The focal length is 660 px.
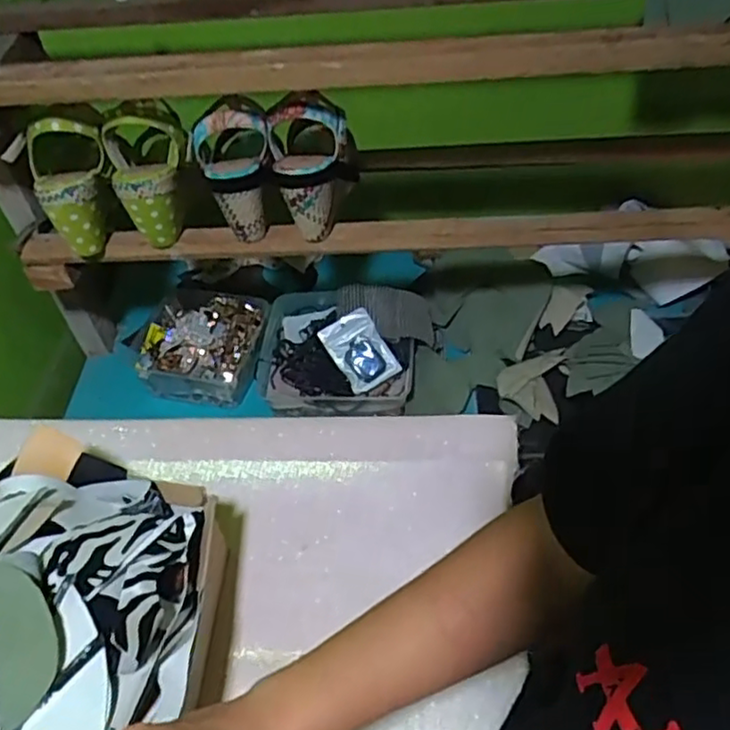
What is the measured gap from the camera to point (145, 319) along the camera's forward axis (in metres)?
1.010

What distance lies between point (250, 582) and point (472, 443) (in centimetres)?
25.6

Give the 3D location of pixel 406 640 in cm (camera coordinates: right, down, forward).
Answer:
(2.3, 15.4, 37.1)

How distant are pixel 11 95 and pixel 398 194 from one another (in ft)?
1.708

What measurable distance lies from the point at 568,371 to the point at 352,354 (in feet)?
0.940

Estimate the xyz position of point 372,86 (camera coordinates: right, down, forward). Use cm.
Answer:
(0.7, -26.1, 61.9)

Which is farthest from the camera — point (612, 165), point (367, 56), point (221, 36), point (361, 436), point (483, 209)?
point (483, 209)

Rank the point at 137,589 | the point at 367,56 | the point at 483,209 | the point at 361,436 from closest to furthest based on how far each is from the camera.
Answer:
the point at 137,589 < the point at 367,56 < the point at 361,436 < the point at 483,209

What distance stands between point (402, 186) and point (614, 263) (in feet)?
1.029

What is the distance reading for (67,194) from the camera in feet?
2.155

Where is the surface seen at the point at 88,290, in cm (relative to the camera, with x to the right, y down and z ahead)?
(-43.5, -11.7, 104.4)

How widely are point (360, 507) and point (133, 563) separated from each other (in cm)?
22.2

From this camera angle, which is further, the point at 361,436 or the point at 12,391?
the point at 12,391

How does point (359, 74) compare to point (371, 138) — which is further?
point (371, 138)

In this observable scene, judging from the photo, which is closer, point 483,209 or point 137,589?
point 137,589

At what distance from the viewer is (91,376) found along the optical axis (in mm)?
871

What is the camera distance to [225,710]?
13.76 inches

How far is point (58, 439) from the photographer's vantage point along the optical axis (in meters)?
0.549

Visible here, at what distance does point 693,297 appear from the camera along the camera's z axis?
0.924 m

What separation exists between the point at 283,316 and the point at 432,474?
0.383 meters

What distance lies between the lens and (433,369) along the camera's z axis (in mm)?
883

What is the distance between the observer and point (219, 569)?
57.8 cm

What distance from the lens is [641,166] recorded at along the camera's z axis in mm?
842
